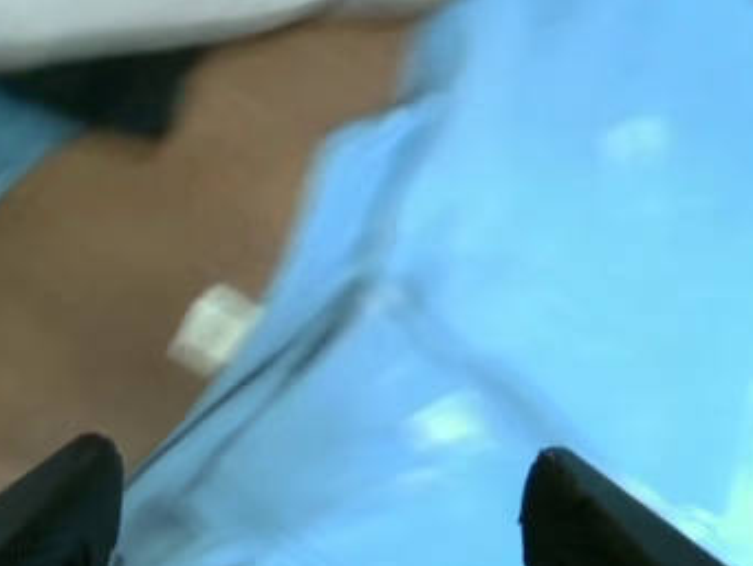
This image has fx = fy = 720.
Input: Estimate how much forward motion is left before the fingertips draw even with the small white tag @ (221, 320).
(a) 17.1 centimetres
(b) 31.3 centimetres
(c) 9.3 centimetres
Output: (a)
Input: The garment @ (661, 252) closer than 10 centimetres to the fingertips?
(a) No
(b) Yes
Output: (a)
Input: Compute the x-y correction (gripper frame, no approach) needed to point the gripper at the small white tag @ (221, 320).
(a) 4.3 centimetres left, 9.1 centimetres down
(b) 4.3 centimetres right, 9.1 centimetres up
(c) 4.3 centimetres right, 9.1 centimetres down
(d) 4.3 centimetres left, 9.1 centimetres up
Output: (a)
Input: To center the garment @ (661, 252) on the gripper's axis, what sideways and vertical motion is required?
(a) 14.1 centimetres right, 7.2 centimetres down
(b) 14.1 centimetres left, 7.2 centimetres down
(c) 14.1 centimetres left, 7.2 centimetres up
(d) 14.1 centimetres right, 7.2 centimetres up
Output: (a)
